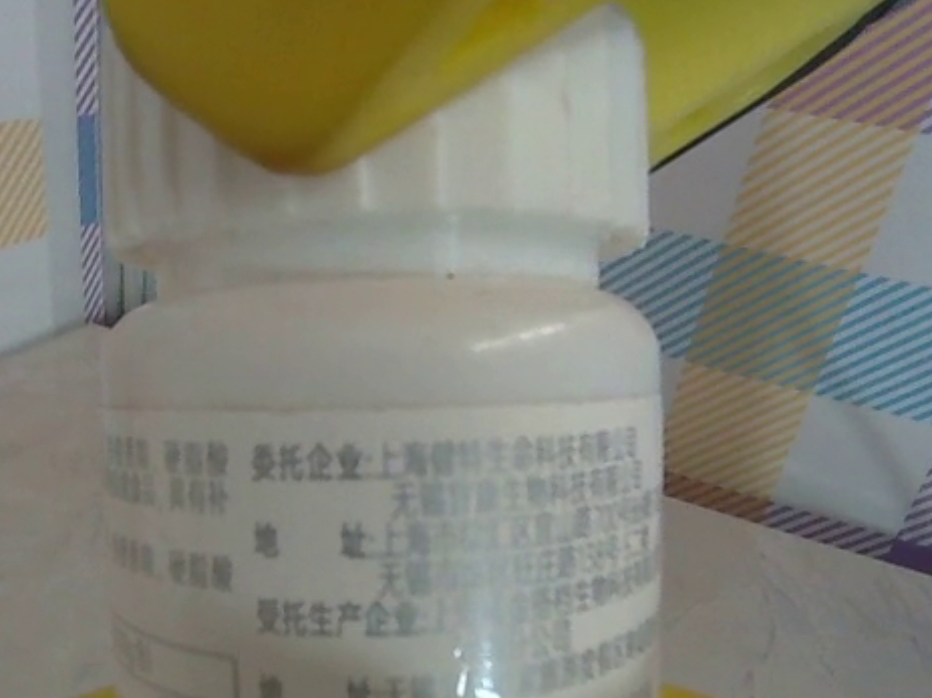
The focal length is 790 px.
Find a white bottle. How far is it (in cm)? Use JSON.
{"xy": [379, 536], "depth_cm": 4.9}
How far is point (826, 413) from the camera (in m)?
0.551
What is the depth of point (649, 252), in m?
0.555
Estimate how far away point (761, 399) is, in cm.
56.3
